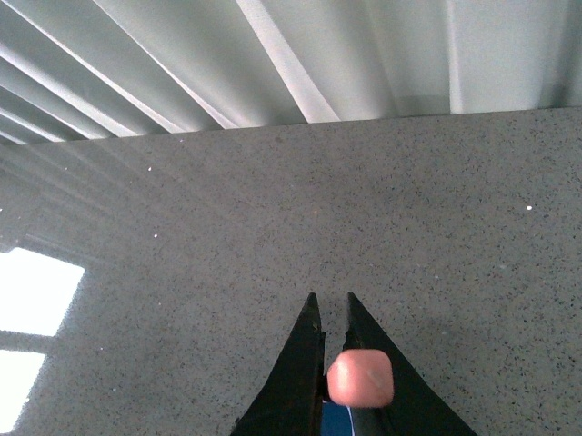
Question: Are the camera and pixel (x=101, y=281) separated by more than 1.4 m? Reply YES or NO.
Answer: NO

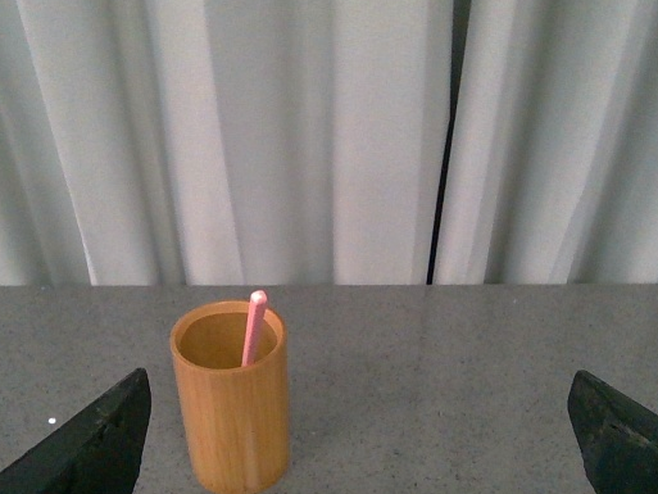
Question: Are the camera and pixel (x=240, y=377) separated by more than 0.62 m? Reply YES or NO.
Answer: NO

